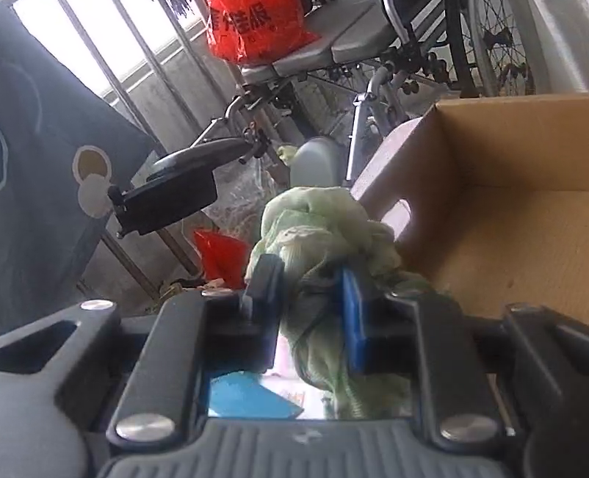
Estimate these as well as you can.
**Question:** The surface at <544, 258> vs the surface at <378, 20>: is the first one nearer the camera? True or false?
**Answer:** true

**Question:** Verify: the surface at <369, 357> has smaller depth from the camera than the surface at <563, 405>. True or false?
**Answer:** false

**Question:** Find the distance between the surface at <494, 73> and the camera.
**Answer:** around 1.190 m

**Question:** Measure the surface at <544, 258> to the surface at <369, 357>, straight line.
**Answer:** around 0.478 m

